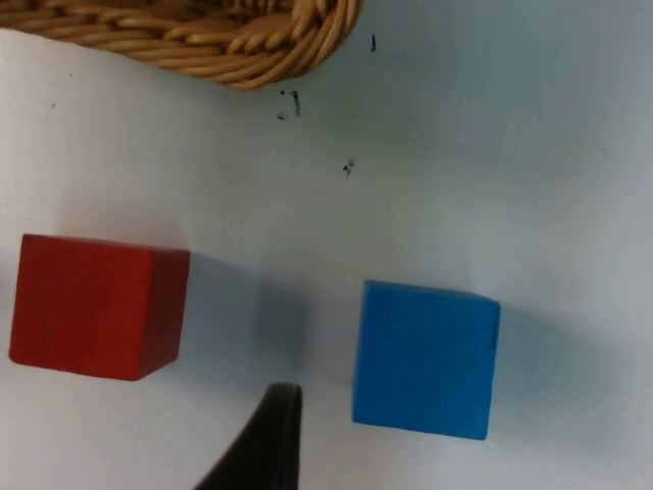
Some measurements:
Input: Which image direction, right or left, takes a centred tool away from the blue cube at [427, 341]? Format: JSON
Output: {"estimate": "left"}
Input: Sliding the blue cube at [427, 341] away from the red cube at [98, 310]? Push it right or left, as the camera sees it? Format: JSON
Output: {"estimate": "right"}
